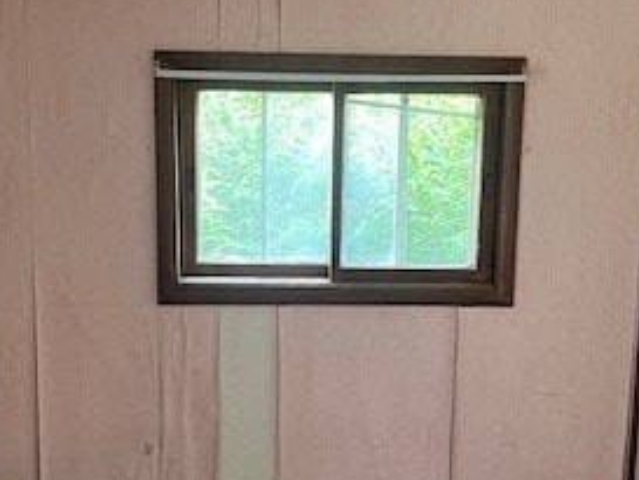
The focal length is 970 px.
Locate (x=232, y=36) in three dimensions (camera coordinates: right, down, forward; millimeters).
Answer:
(-239, -559, 2713)

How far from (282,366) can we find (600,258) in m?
0.98

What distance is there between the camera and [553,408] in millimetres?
2898

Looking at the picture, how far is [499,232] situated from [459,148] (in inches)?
10.7

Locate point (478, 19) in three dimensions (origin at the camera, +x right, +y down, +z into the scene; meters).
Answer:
(0.44, -0.61, 2.74)

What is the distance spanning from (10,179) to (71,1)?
516mm

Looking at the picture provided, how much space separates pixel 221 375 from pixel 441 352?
0.65 m

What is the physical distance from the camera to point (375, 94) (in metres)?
2.78

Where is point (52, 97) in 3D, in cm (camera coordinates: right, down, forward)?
(-74, -39, 270)

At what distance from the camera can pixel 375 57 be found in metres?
2.72

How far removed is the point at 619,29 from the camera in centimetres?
276

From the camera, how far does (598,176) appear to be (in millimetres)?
2814

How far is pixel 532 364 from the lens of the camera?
2875 millimetres

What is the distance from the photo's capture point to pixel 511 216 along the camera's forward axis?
281 centimetres

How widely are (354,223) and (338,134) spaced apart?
27cm

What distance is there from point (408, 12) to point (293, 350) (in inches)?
39.8

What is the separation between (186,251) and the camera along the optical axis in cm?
282

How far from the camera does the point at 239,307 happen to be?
9.24 ft
